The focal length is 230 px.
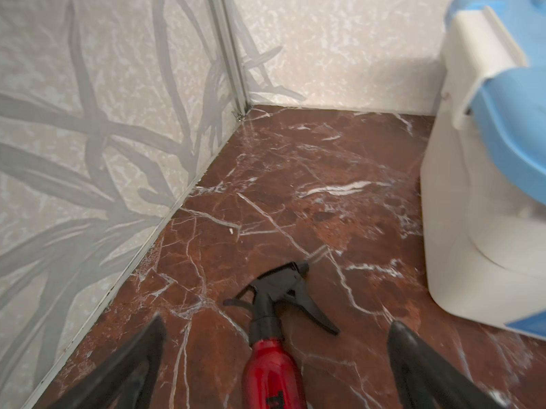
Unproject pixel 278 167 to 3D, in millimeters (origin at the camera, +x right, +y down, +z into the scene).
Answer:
(9, -55, 365)

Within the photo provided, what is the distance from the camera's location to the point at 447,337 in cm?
19.9

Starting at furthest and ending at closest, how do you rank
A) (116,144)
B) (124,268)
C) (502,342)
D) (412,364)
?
(124,268) → (116,144) → (502,342) → (412,364)

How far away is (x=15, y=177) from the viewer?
22.8 cm

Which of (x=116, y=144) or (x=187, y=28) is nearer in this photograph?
(x=116, y=144)

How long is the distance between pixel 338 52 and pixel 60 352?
0.585 m

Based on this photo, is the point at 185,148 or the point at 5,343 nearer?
the point at 5,343

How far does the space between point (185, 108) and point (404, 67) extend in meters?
0.383

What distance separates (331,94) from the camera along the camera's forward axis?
1.523ft

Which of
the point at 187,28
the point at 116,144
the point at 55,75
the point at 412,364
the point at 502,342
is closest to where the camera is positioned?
the point at 412,364

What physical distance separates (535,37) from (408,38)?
28.7 centimetres

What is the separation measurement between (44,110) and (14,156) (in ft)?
0.170

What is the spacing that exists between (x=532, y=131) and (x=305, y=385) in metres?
0.213

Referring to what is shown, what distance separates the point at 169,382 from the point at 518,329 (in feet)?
0.971

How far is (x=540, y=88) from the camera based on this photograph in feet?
0.316

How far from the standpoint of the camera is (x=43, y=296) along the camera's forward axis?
265 millimetres

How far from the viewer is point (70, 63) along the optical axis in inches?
9.89

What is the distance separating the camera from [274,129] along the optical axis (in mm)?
429

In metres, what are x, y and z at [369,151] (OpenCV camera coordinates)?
(0.150, -0.076, 0.355)

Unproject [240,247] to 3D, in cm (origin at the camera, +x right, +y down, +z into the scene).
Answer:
(-4.0, 4.9, 28.8)

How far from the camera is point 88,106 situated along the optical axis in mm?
273

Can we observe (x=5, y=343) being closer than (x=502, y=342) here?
No

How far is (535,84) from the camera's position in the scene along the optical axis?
0.099m
